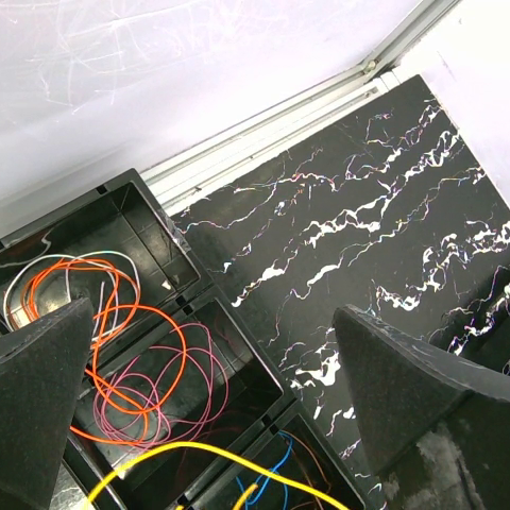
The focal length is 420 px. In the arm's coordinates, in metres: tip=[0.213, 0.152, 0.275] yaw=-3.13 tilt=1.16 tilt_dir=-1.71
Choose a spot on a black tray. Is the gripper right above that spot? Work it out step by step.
Black tray: at (169, 478)
Going straight down, the gripper lands at: (137, 344)
Gap right in the picture ~ 0.041 m
Gap up in the picture ~ -0.107 m
Picture right, in the arm's axes = (cos(yaw), sin(yaw)) = (cos(-3.13), sin(-3.13)) = (-1.000, -0.012)
Picture up, in the arm's axes = (-sin(yaw), cos(yaw)) = (0.012, -1.000)
Move = gap right * picture right + gap up * picture up = 0.041 * (-1.000, -0.012) + (-0.107) * (0.012, -1.000) = (-0.042, 0.107) m
New position = tip + move = (0.213, 0.152) + (-0.042, 0.107) = (0.171, 0.259) m
Distance to move = sqrt((-0.042)**2 + 0.107**2) = 0.115 m
Lined up (within 0.02 m)? 0.115 >= 0.02, so no
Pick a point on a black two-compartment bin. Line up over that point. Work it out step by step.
Black two-compartment bin: at (291, 448)
Going straight down, the gripper lands at: (137, 344)
Gap right in the picture ~ 0.165 m
Gap up in the picture ~ -0.092 m
Picture right, in the arm's axes = (cos(yaw), sin(yaw)) = (cos(-3.13), sin(-3.13)) = (-1.000, -0.012)
Picture up, in the arm's axes = (-sin(yaw), cos(yaw)) = (0.012, -1.000)
Move = gap right * picture right + gap up * picture up = 0.165 * (-1.000, -0.012) + (-0.092) * (0.012, -1.000) = (-0.166, 0.090) m
New position = tip + move = (0.213, 0.152) + (-0.166, 0.090) = (0.047, 0.242) m
Distance to move = sqrt((-0.166)**2 + 0.090**2) = 0.189 m
Lined up before moving (within 0.02 m)? 0.189 >= 0.02, so no
